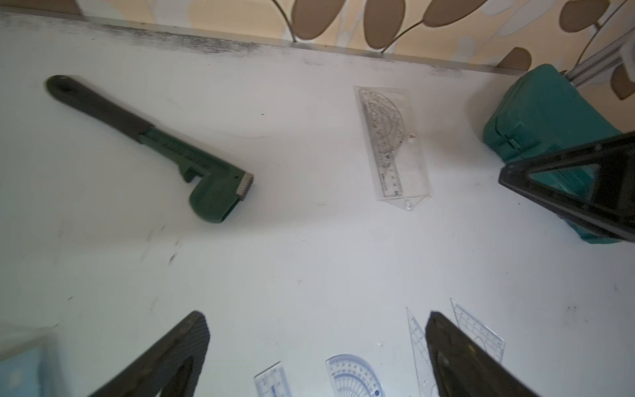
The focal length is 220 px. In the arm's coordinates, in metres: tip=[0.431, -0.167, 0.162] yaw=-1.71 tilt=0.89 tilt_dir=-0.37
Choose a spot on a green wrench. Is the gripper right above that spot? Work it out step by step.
Green wrench: at (155, 144)
Going straight down, the gripper lands at: (278, 306)
Gap right in the image ≈ -0.139 m
Gap up in the image ≈ 0.146 m
Image right, in the arm's axes = (cos(yaw), sin(yaw)) = (cos(-1.71), sin(-1.71)) = (-0.139, -0.990)
Image up, in the arm's axes = (-sin(yaw), cos(yaw)) = (0.990, -0.139)
Move = gap right × image right + gap up × image up = -0.139 × (-0.139, -0.990) + 0.146 × (0.990, -0.139) = (0.164, 0.117) m
Goal = tip + move = (0.431, -0.167) + (0.164, 0.117) = (0.595, -0.050) m
Length of the move = √(0.164² + 0.117²) = 0.201 m
Lined up (within 0.02 m)? 0.201 ≥ 0.02, so no
